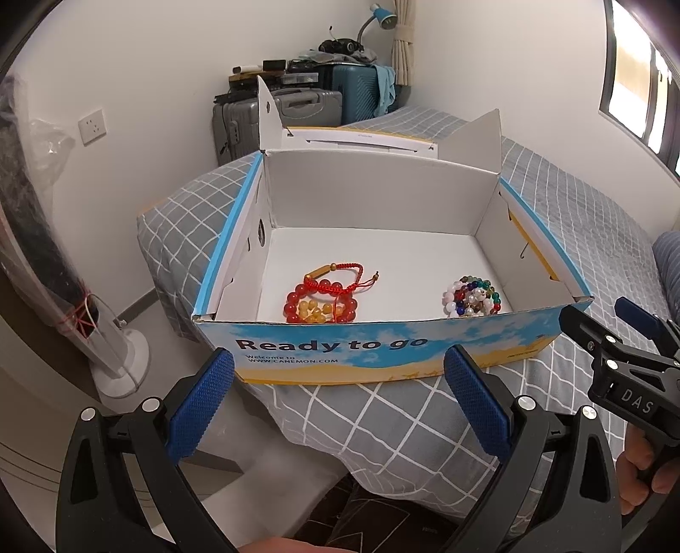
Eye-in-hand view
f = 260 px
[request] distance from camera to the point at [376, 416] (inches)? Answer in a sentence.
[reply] The range from the camera to the point at [376, 416] is 8.5 inches.
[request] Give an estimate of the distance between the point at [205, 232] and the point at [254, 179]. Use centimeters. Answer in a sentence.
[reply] The straight-line distance between the point at [205, 232] and the point at [254, 179] is 16.5 centimeters.
